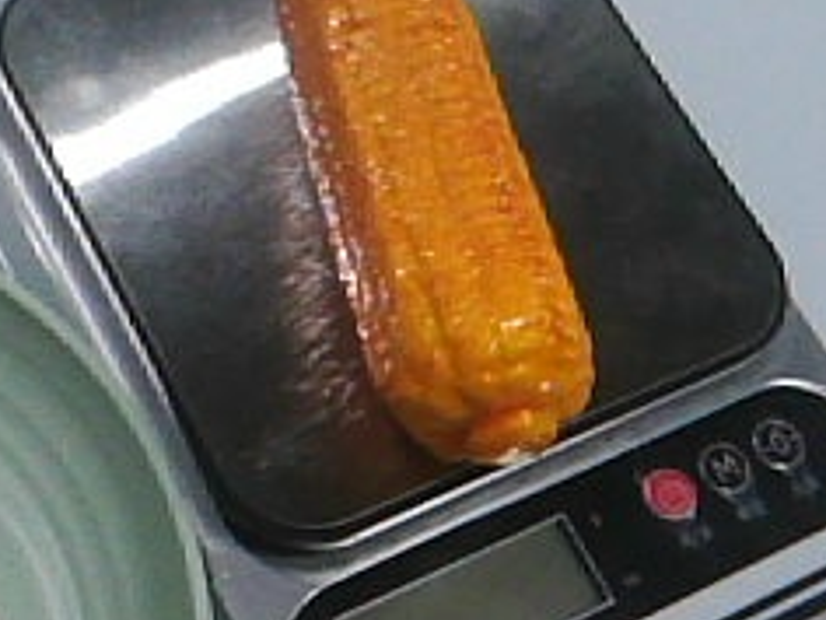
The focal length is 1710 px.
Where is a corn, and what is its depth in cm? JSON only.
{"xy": [446, 250], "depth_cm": 31.2}
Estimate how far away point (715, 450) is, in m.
0.365
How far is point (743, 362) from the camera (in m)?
0.377
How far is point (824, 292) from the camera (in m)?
0.419
